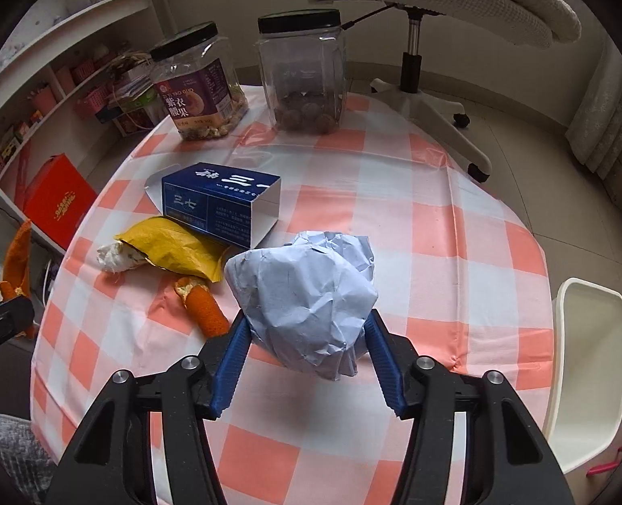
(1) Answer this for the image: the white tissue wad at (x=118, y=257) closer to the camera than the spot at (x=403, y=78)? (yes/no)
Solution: Yes.
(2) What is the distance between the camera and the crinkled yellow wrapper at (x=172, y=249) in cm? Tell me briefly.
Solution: Close to 19.6 centimetres.
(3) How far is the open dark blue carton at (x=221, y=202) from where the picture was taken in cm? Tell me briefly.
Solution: Approximately 18.1 centimetres.
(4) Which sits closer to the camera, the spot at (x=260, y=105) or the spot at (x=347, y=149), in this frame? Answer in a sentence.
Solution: The spot at (x=347, y=149) sits closer.
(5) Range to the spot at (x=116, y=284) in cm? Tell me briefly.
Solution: Depth: 21.1 centimetres.
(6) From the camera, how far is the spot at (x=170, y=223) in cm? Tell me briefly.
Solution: About 20.9 centimetres.
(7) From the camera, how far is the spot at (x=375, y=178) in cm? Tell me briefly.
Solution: Somewhere near 24.2 centimetres.
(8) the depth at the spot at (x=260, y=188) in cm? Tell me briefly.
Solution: Roughly 19.1 centimetres from the viewpoint.
